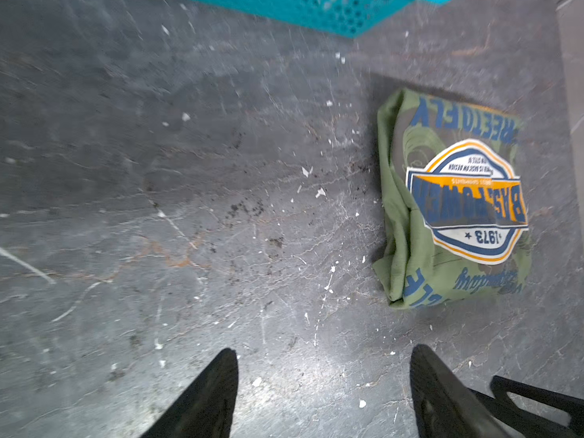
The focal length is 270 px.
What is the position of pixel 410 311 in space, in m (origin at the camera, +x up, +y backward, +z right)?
(-0.095, -0.279, 0.132)

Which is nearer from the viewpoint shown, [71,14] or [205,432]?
[205,432]

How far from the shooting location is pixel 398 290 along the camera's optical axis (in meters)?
0.237

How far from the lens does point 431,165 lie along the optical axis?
9.86 inches

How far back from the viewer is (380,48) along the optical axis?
0.293 meters

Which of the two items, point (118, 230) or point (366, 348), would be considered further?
point (366, 348)

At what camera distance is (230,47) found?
0.244 meters

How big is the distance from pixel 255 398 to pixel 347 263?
0.444 feet

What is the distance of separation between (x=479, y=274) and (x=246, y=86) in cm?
28.6

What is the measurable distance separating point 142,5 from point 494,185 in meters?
0.371

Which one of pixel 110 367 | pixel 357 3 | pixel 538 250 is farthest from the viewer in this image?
pixel 538 250

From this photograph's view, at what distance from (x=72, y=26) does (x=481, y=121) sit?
0.375 m

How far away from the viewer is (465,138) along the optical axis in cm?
26.5

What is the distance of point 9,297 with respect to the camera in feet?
0.632

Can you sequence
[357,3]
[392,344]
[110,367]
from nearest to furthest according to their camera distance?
1. [110,367]
2. [357,3]
3. [392,344]

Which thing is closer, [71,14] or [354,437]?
[71,14]

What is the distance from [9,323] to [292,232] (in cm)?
19.3

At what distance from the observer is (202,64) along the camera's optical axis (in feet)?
0.776

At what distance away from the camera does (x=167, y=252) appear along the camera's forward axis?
21.9 centimetres

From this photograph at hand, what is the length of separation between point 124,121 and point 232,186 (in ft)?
0.289

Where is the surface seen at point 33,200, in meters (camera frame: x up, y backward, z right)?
(0.011, -0.200, -0.169)

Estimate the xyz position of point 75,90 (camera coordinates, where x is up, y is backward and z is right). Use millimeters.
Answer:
(86, -211, -152)

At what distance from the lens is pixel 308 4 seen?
0.774ft
